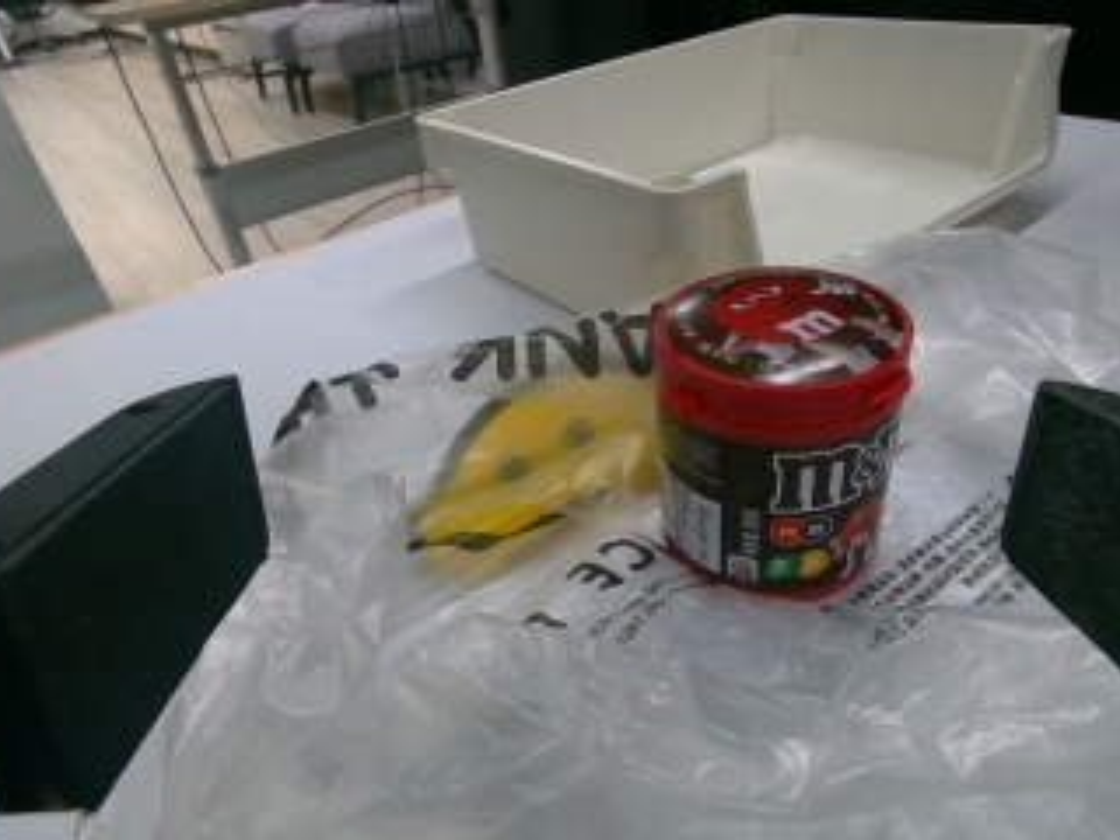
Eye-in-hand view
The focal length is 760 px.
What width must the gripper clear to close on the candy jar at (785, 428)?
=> 5.8 centimetres
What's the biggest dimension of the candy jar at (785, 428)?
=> 9.0 centimetres
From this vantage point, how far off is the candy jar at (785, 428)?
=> 17.6 centimetres
